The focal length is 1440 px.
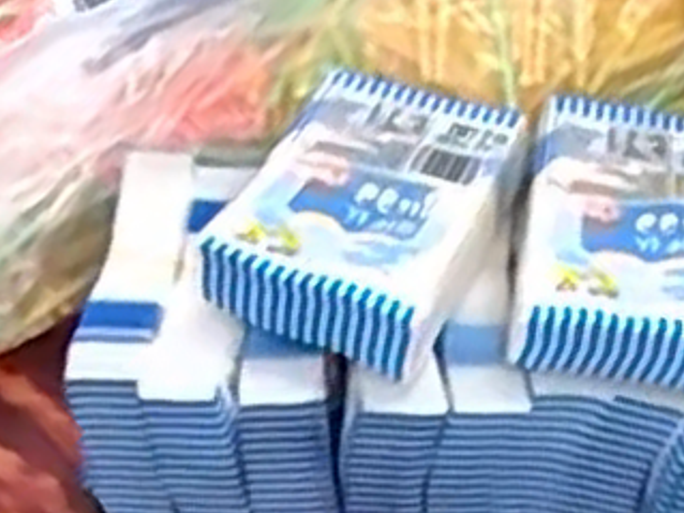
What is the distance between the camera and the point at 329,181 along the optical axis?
44.4 centimetres

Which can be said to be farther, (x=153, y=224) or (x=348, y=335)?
(x=153, y=224)

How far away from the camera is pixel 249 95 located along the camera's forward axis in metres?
0.498

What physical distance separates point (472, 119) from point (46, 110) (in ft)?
0.442

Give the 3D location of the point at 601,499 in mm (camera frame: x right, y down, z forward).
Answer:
(79, 73, 439)

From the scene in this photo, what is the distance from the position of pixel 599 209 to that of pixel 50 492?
19.4cm

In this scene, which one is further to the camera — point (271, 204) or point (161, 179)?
point (161, 179)

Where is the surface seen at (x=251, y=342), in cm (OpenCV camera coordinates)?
(-2.6, 2.5, 41.6)

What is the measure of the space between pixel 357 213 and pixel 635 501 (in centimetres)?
12.1

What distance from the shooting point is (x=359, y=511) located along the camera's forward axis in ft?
1.438

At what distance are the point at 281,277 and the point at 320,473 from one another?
0.061m

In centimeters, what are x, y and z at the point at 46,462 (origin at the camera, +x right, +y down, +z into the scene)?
(-9.6, 6.6, 47.1)

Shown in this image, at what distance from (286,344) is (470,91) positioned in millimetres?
115

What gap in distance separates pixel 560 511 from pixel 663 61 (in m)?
0.158

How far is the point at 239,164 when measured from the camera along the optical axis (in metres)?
0.482

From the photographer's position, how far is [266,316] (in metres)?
0.414

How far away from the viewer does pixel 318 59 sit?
0.494 meters

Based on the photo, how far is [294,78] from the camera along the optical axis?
49.6 cm

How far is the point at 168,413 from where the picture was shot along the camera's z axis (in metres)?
0.409

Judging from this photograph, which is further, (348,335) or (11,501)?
(11,501)

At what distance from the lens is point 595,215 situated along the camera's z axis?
17.22 inches
